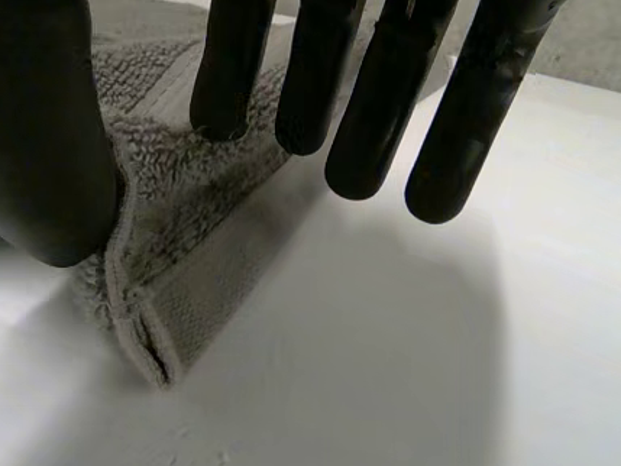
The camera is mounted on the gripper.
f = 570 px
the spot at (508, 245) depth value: 19.1 cm
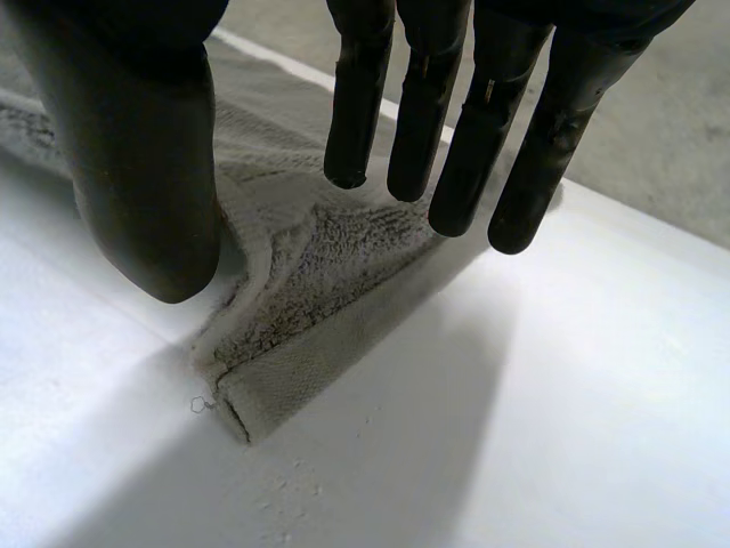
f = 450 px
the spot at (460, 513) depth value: 11.5 cm
